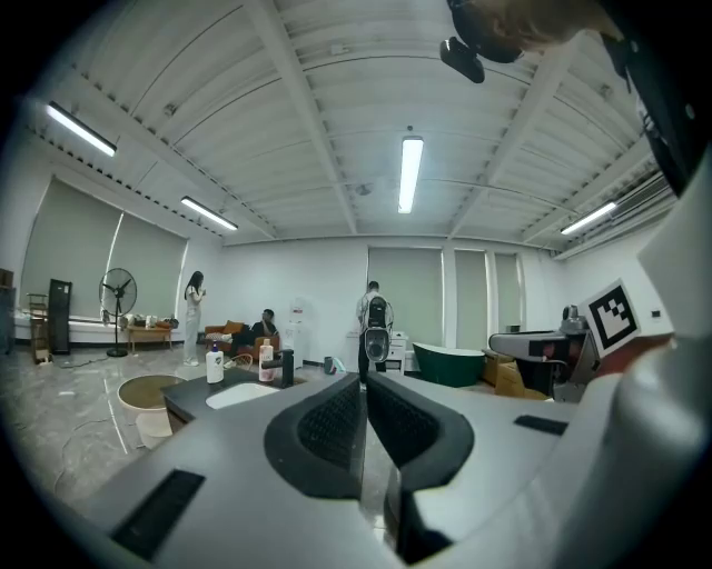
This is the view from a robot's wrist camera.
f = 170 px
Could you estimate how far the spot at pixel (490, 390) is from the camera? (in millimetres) Roughly 1857 mm.
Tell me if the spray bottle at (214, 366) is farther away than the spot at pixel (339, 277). No.
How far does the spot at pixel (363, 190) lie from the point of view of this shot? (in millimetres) Roughly 1749 mm.
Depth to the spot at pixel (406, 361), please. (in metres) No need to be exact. Roughly 2.74 m.
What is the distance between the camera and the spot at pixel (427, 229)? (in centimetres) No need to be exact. Roughly 298 cm.
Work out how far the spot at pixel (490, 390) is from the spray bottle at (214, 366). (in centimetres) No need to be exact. Roughly 313 cm.
